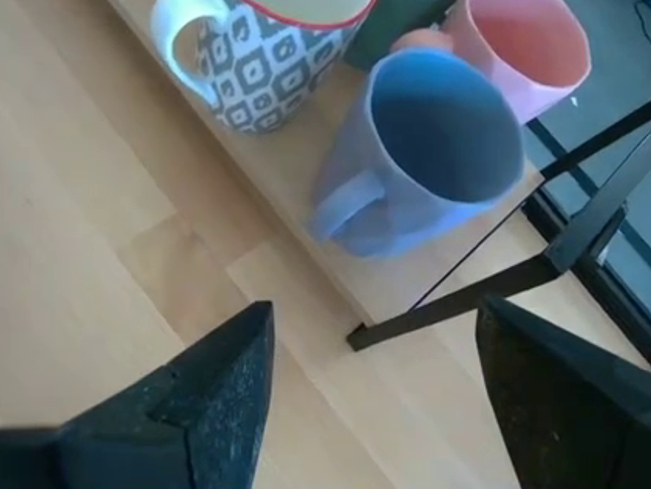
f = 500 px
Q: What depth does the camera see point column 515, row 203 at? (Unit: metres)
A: 0.368
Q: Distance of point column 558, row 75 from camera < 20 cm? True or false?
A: false
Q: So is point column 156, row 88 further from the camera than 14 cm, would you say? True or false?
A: true
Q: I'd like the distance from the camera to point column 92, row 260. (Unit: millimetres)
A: 294
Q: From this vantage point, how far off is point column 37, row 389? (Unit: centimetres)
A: 26.2
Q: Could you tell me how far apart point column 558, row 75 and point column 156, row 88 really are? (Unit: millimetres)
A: 261
